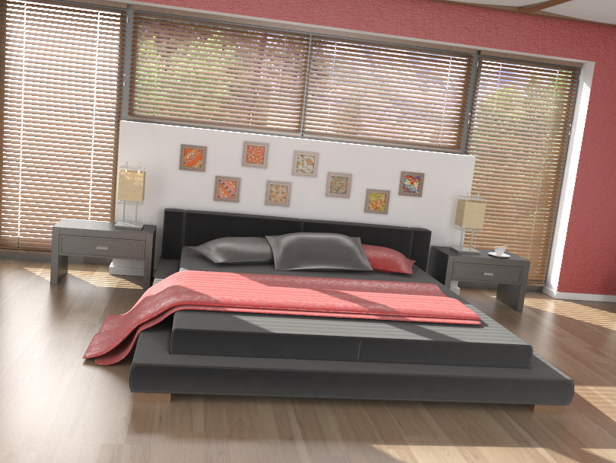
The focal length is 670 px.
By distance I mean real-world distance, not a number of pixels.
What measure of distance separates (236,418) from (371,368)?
70 centimetres

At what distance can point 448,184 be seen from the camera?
568 cm

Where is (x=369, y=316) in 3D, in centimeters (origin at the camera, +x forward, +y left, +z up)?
(365, -33, -46)

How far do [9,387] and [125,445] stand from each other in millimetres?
783

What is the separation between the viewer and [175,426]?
2.86 metres

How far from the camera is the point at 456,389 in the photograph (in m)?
3.28

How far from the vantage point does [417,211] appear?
18.6 ft

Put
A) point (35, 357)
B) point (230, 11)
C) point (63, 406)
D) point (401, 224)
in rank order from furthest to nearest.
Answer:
1. point (401, 224)
2. point (230, 11)
3. point (35, 357)
4. point (63, 406)

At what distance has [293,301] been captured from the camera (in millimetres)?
3670

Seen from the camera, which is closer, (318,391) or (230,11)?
(318,391)

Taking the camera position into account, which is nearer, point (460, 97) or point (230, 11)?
point (230, 11)

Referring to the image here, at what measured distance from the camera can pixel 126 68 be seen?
17.8 ft

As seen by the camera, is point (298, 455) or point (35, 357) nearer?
point (298, 455)

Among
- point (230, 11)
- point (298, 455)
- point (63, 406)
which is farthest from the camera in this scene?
point (230, 11)

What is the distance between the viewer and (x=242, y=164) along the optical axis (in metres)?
5.37

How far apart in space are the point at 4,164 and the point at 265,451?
12.2 ft

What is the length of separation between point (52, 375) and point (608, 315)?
4471 mm

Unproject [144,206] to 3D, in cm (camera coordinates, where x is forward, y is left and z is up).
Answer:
(531, 129, 19)

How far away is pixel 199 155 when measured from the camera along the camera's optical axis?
5310mm

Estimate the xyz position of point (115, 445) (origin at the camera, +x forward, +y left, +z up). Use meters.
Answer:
(2.65, 0.76, -0.84)

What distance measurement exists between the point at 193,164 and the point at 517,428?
126 inches

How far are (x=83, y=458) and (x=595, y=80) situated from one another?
516 cm

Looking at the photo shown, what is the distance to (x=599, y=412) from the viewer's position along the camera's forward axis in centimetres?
349
